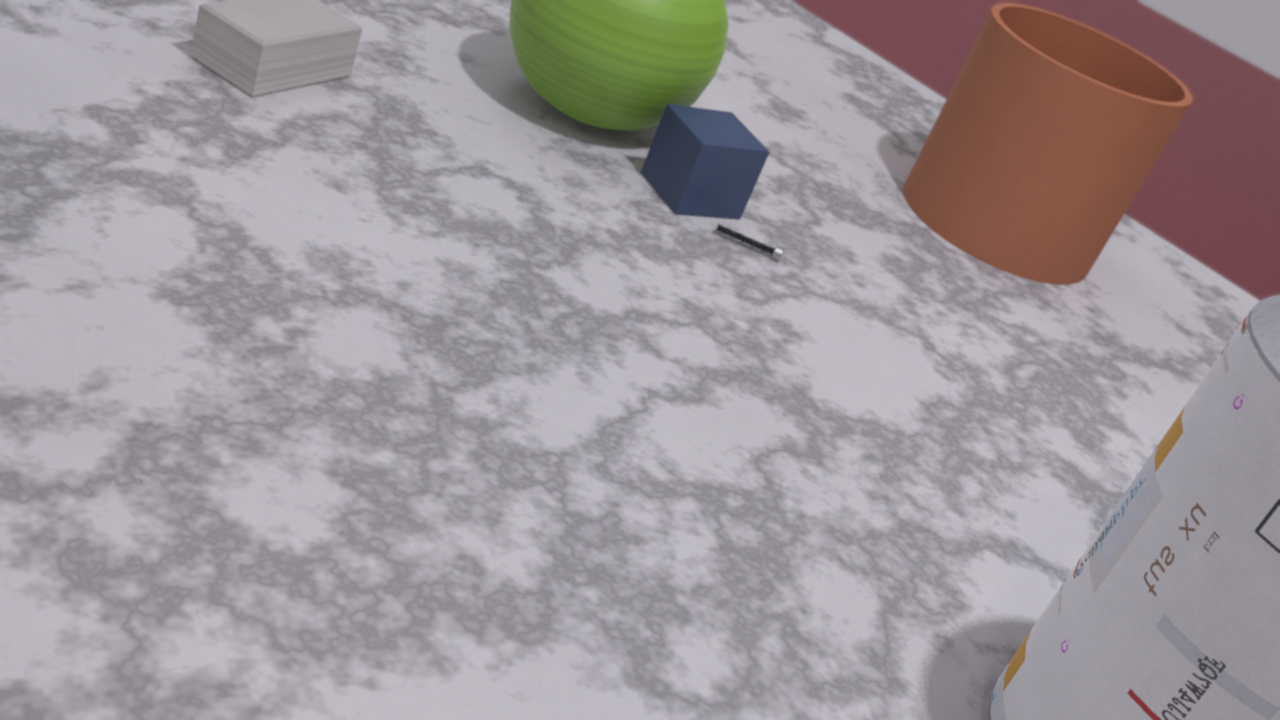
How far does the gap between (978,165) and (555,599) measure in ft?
0.941

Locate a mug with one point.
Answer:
(1043, 144)

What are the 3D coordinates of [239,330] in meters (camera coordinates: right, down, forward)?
(-0.094, -0.007, 0.325)

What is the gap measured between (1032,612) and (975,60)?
0.242 m

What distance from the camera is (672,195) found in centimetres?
45.8

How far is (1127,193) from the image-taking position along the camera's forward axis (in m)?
0.508

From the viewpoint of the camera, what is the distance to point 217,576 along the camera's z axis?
0.260 meters

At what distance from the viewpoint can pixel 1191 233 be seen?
2.868 m

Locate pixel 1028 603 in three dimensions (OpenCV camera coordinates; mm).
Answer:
(97, 61, 344)

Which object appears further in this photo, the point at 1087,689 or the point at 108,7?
the point at 108,7

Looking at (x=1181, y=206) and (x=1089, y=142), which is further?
(x=1181, y=206)

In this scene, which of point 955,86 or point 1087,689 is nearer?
point 1087,689

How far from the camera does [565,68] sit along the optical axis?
0.459m

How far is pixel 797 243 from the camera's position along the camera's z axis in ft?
1.550

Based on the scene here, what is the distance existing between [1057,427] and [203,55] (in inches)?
11.31

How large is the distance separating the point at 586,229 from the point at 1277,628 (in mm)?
245

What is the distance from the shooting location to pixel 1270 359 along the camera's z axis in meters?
0.238

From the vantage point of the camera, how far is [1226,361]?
25.3cm
